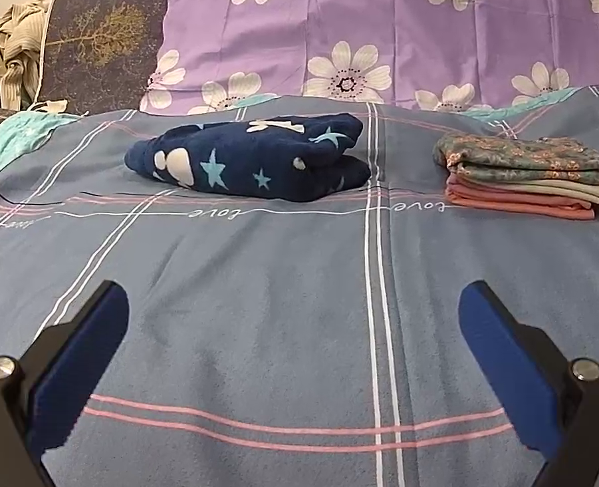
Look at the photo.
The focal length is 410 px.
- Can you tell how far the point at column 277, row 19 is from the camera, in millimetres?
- 1045 mm
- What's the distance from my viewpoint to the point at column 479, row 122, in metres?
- 0.791 m
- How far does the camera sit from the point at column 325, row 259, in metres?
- 0.415 m
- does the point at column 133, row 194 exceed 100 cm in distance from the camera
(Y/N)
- N
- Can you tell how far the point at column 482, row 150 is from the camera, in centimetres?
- 44.6 cm
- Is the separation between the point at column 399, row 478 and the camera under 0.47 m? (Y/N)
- Y
